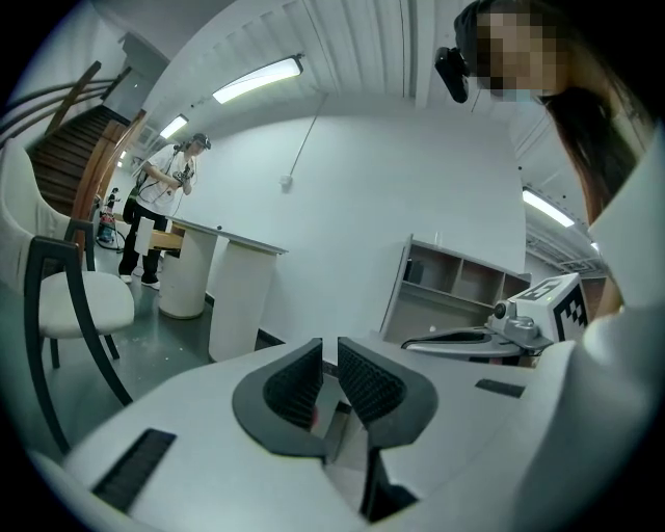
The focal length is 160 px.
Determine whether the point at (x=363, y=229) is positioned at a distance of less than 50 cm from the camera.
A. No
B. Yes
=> A. No
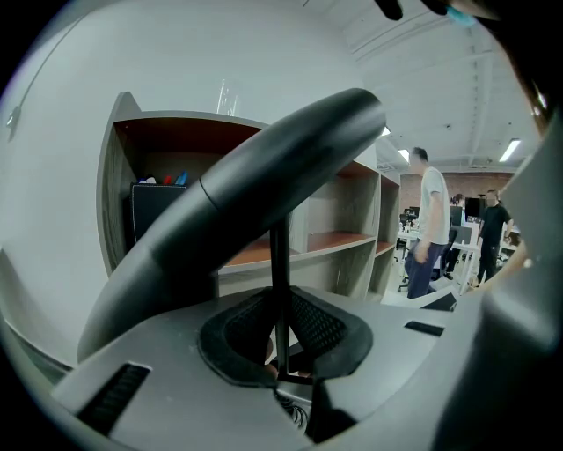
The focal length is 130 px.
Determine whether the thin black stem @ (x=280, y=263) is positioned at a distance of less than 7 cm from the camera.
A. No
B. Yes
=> A. No
